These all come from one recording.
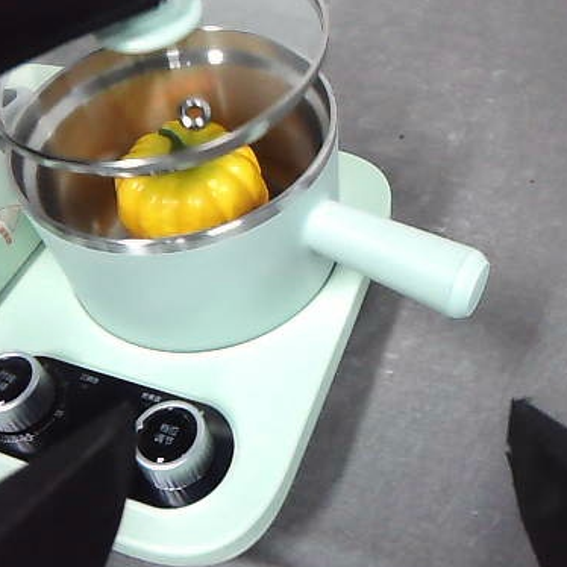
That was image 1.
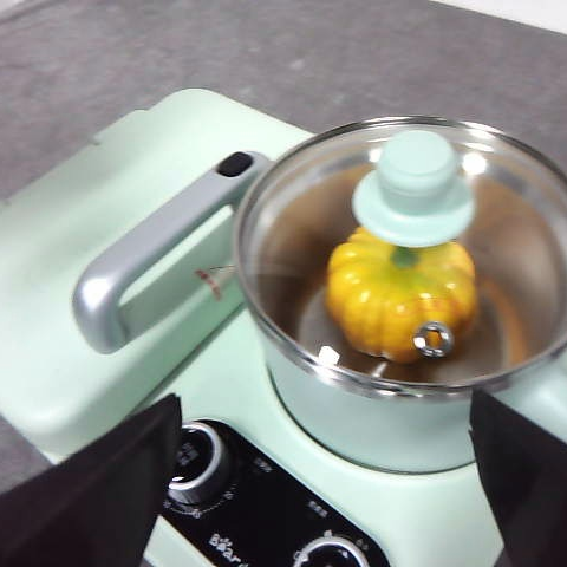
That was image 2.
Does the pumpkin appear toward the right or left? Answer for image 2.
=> right
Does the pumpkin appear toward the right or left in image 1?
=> left
